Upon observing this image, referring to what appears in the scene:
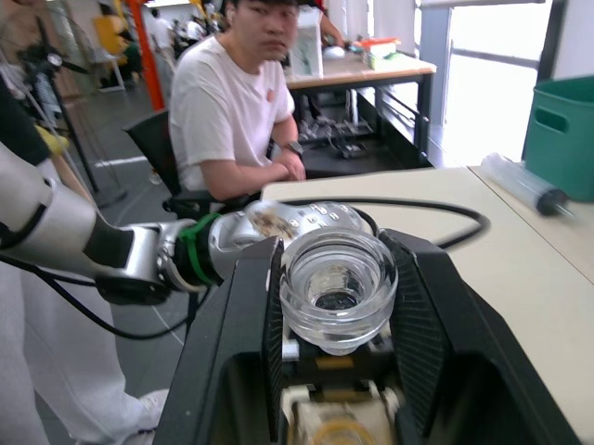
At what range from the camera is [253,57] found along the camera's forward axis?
0.909m

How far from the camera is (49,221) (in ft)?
0.853

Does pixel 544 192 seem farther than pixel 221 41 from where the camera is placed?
No

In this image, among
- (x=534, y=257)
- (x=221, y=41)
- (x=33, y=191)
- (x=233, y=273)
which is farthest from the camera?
(x=221, y=41)

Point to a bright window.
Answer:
(493, 56)

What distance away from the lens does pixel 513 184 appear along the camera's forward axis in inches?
22.46

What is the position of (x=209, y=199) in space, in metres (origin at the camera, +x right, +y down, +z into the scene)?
(-0.218, -0.049, 0.913)

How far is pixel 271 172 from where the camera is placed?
92.3 centimetres

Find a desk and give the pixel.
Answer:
[361, 69]

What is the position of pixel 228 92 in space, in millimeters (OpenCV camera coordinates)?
(-169, -316, 906)

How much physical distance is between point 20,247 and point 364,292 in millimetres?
266

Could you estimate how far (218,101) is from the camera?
88.0 cm

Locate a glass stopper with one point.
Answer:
[338, 283]

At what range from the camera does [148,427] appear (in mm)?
1058

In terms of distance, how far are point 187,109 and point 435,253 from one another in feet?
2.940

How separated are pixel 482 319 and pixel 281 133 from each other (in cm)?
109.3

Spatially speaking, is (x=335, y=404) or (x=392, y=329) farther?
(x=335, y=404)

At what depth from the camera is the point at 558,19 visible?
3.560 ft

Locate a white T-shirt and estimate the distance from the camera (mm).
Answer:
(232, 110), 922 mm

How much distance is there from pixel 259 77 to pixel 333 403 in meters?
0.922

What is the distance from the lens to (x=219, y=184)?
89.3 cm
